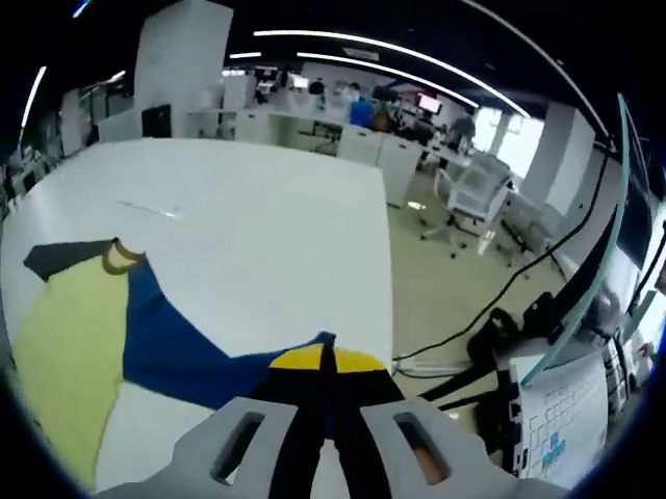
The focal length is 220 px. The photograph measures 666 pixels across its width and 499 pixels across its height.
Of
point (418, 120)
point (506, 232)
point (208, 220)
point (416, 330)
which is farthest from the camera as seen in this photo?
point (418, 120)

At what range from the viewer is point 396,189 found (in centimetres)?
216.6

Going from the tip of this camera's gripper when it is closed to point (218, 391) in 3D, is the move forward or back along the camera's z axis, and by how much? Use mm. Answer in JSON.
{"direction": "forward", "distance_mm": 63}

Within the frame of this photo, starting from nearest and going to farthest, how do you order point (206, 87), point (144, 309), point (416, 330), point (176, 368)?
point (176, 368) → point (144, 309) → point (416, 330) → point (206, 87)

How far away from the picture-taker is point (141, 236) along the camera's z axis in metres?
0.34

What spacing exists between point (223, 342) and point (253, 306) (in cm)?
7.1

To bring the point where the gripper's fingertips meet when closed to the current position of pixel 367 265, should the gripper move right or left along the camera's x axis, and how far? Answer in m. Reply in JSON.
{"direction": "right", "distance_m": 0.059}

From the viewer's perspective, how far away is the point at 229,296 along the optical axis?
0.971ft

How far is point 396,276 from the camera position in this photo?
60.34 inches

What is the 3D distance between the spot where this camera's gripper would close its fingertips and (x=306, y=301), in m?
0.20

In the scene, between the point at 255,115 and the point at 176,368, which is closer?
the point at 176,368

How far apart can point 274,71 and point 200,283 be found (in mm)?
5288

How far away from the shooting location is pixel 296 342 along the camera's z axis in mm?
266

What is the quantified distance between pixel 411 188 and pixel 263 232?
9.845 feet

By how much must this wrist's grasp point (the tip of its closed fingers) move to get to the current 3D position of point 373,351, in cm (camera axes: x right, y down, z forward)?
(4.8, 8.2, 14.5)

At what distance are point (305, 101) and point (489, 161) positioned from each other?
1802mm

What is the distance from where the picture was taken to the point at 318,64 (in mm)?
4498

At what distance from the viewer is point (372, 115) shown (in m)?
1.89

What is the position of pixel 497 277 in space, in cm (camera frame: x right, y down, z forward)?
(171.3, 27.2, 176.1)

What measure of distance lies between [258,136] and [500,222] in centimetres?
385.5

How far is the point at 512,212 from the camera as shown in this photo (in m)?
2.17

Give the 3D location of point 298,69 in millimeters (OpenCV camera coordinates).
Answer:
(-836, -4833, 4368)

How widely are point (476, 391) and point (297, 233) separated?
1388 millimetres

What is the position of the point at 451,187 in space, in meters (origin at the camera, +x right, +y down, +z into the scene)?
(0.976, -0.505, 1.534)

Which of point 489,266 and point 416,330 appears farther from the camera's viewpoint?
point 489,266

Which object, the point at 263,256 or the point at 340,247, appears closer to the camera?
the point at 263,256

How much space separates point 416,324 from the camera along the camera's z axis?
48.79 inches
